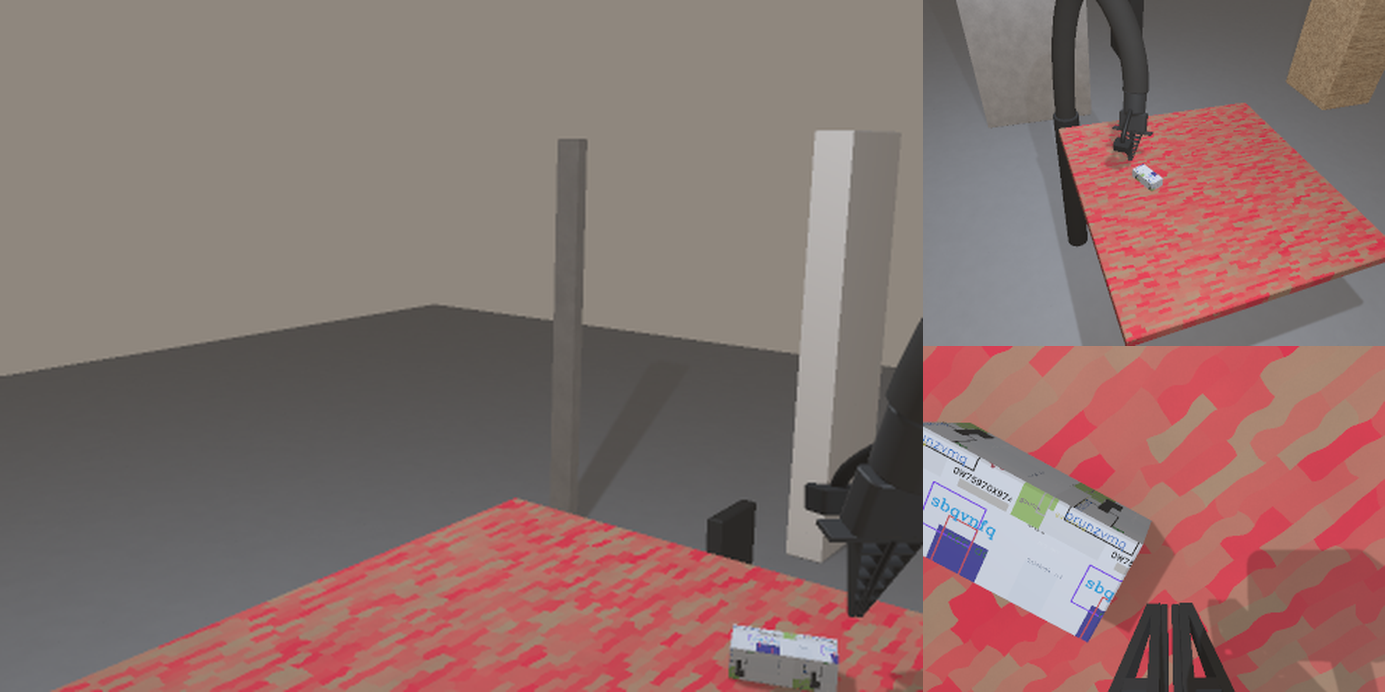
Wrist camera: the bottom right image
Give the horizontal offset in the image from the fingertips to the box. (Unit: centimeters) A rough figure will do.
left: 5 cm
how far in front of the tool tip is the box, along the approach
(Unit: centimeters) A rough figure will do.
~3 cm
